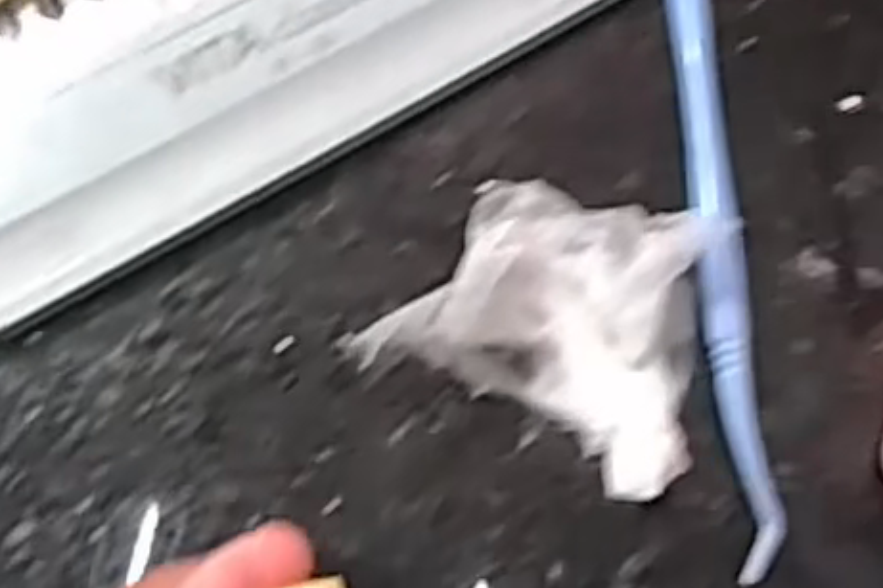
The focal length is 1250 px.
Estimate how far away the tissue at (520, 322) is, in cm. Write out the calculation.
Endpoints: (342, 349), (697, 349)
Real size ≈ 6.0 cm
Size in the image = 697 - 342 = 355 px
Distance from the camera = focal length · real size / size in the image = 1250 · 6.0 / 355 = 21.1 cm
